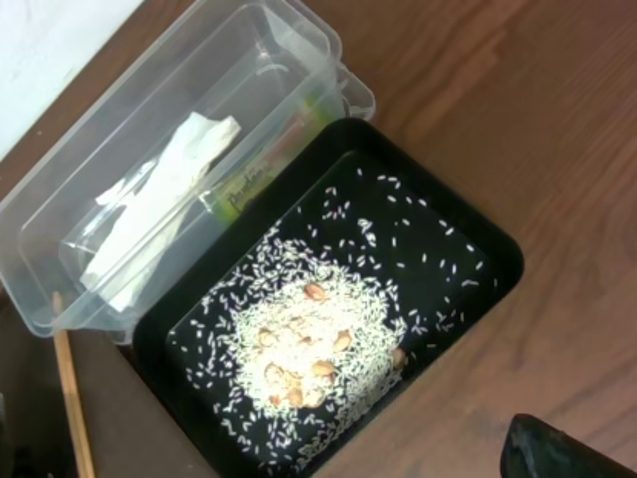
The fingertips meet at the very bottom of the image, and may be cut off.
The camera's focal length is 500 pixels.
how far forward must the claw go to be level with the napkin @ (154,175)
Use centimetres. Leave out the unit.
39.7

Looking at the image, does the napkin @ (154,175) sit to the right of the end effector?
no

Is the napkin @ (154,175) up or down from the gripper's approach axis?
down

